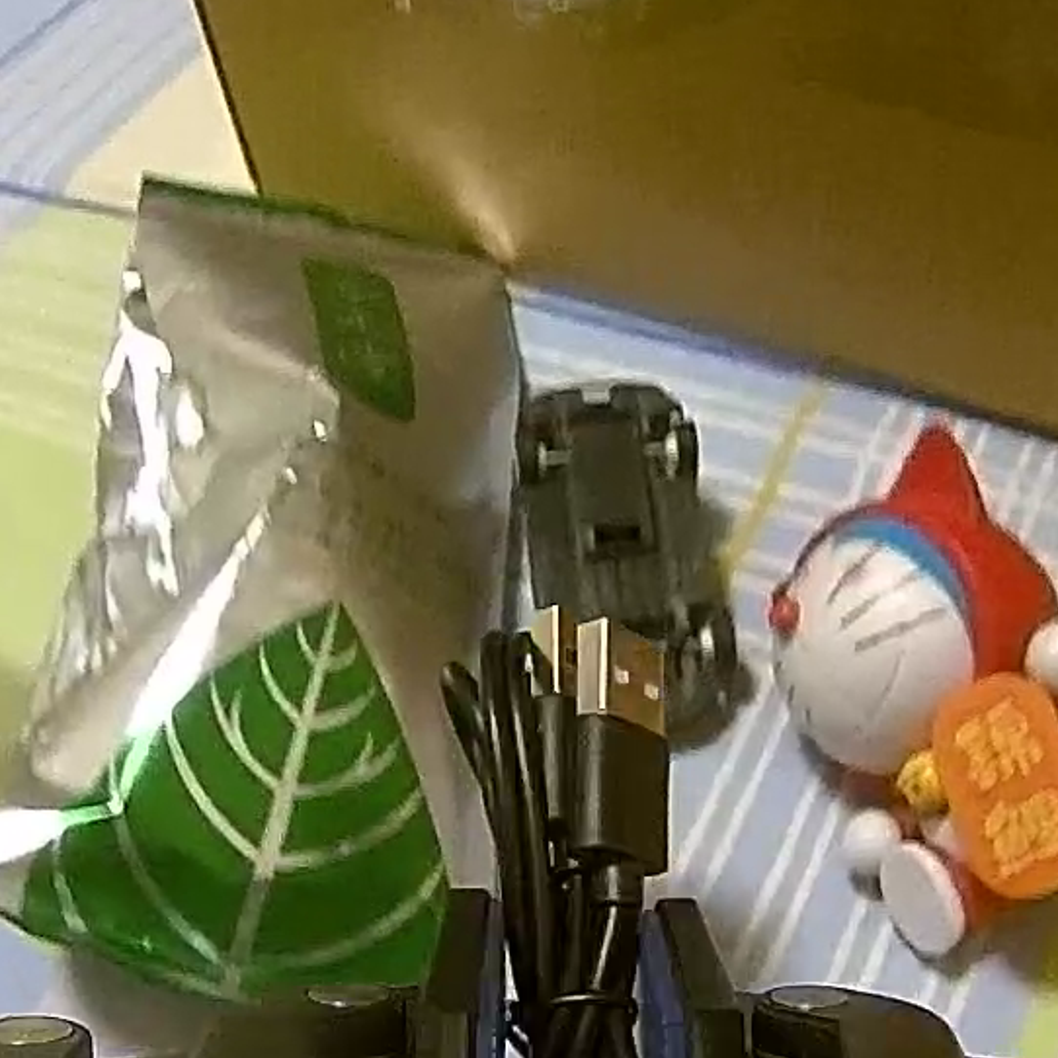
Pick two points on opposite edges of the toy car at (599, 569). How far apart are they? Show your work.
True size ≈ 3.3 cm
Endpoints: (530, 583), (718, 547)
Size in the image = sqrt((718 - 530)^2 + (583 - 547)^2) = 191 px
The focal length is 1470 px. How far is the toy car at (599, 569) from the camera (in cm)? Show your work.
Depth = focal length * true size / size in the image = 1470 * 3.3 / 191 = 25.4 cm
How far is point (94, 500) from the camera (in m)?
0.30
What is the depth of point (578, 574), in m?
0.25
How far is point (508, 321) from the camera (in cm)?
31.1
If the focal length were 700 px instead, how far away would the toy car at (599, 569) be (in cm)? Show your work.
Depth = focal length * true size / size in the image = 700 * 3.3 / 191 = 12.1 cm
